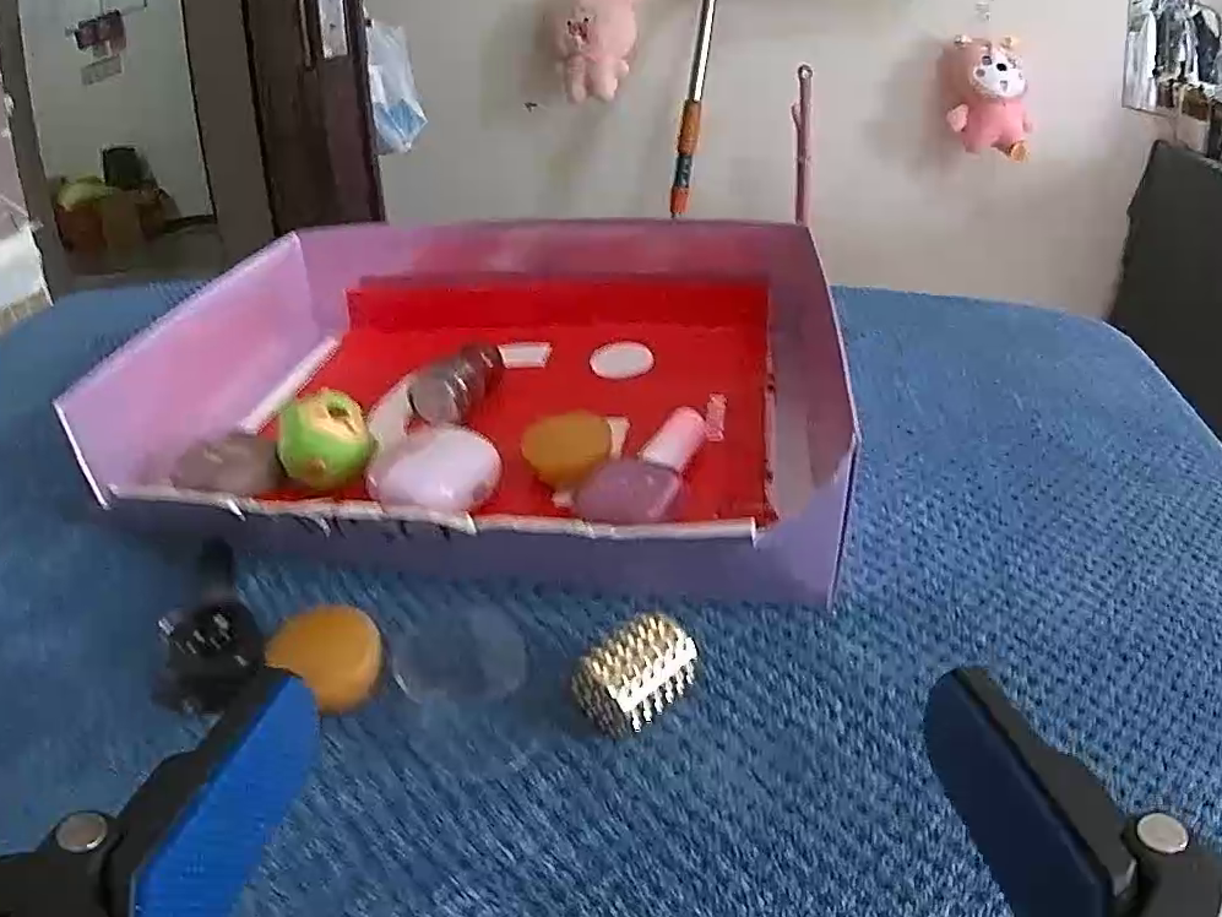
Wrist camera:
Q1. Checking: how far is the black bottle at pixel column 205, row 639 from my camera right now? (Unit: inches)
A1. 8.7 in

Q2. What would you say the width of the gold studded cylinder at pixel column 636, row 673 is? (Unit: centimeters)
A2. 2.7 cm

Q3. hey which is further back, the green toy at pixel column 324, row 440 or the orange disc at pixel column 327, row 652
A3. the green toy

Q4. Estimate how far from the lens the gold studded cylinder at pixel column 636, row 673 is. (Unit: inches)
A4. 8.2 in

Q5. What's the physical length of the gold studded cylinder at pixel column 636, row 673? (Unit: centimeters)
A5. 3.9 cm

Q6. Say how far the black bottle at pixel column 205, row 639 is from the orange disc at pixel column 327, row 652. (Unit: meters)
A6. 0.047 m

